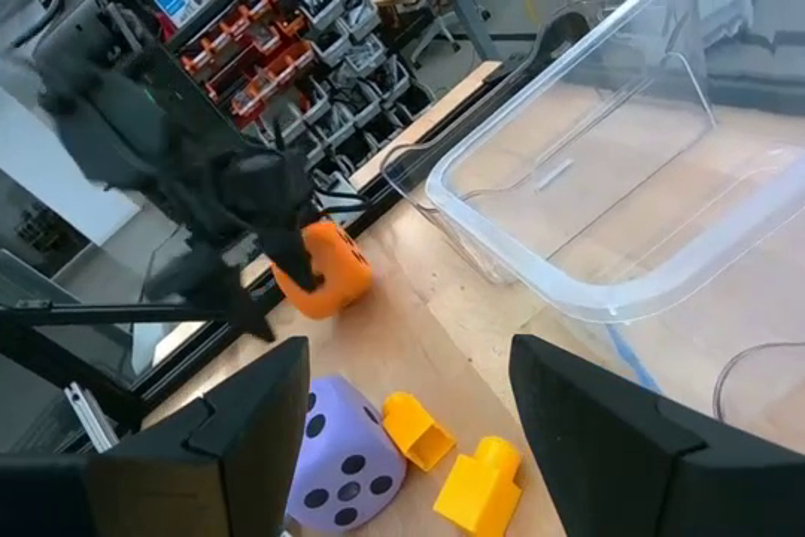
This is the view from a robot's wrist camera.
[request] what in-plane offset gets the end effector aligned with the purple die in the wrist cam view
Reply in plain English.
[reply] The move is 1.8 cm to the left and 17.4 cm down.
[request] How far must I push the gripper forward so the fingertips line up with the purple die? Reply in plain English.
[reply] I'd say 15.5 cm.
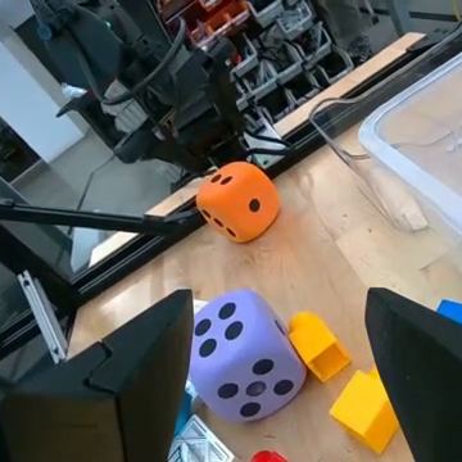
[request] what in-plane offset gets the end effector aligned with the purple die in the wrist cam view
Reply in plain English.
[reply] The move is 0.5 cm to the left and 14.6 cm down.
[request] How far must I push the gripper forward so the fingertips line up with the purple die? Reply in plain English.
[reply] I'd say 16.3 cm.
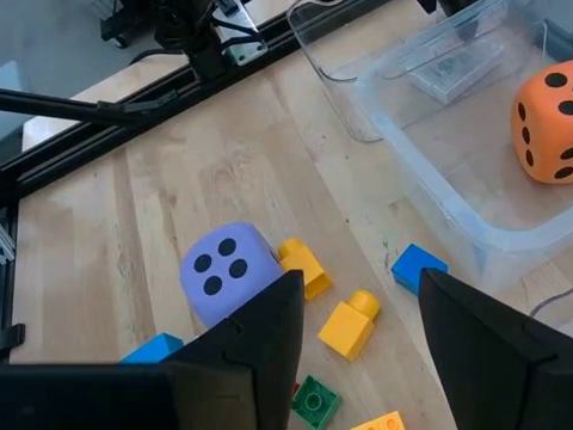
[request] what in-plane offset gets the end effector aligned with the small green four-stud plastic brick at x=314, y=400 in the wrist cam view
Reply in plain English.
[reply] The move is 1.8 cm to the left and 20.0 cm down.
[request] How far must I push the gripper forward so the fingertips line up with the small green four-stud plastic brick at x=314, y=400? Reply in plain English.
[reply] I'd say 15.0 cm.
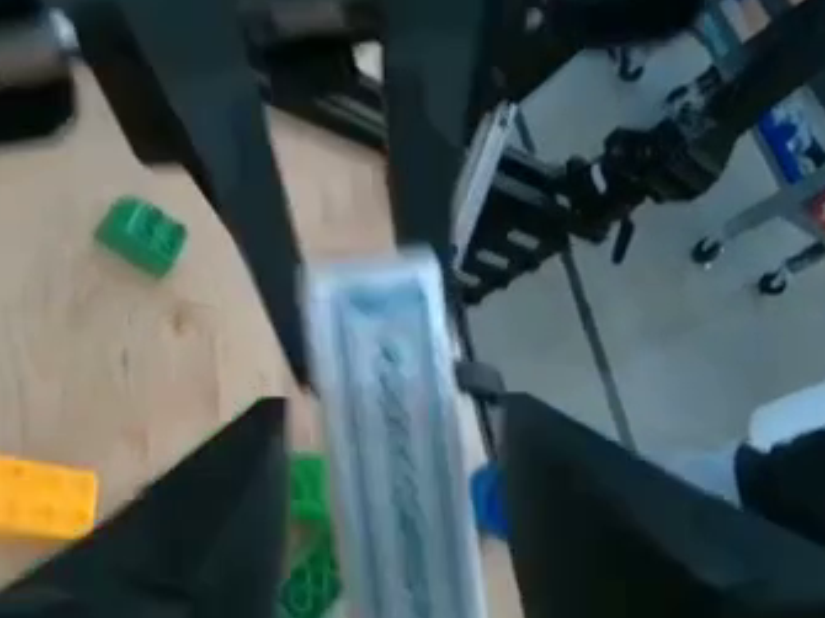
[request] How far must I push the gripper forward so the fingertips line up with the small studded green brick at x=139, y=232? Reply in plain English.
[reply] I'd say 36.1 cm.
